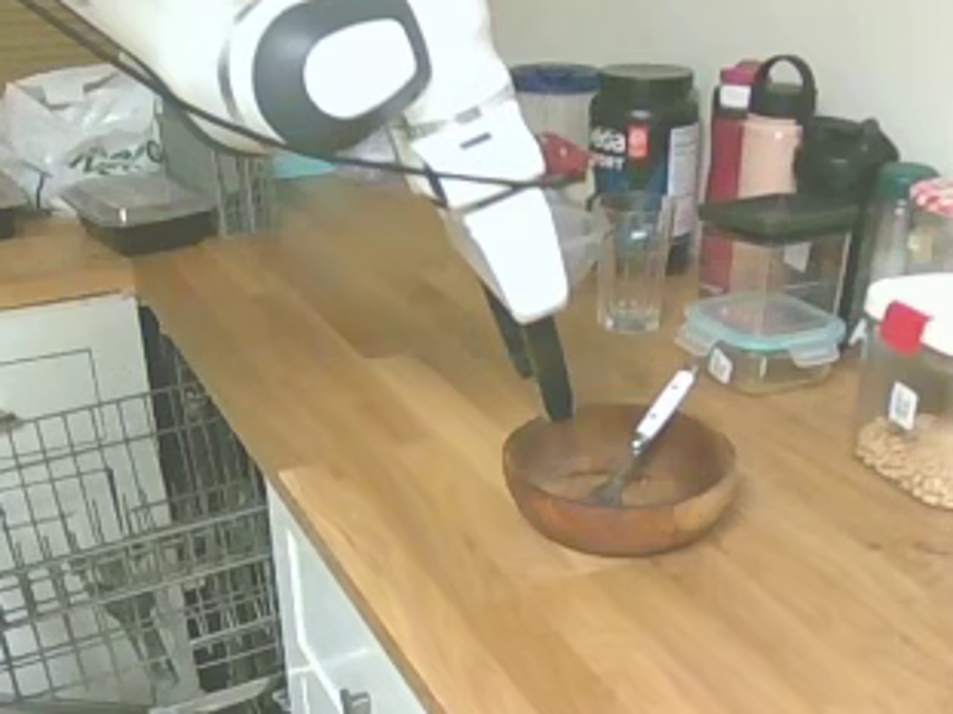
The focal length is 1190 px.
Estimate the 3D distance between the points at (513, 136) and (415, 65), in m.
0.07
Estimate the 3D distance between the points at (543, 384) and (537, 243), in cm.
12.2
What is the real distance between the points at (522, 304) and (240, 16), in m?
0.23
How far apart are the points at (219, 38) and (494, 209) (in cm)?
19.2
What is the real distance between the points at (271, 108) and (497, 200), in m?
0.14
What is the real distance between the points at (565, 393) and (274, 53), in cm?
29.9
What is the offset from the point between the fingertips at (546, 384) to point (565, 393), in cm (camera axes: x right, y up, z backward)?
1.1, -1.1, 4.8
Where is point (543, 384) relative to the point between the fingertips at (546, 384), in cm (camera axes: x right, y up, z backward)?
-0.4, -0.6, 5.8
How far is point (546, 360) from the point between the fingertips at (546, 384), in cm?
7.0
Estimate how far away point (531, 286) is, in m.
0.74
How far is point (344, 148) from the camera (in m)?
0.70
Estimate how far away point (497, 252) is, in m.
0.73
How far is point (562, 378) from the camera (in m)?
0.83
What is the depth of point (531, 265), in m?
0.73
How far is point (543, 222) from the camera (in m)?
0.73
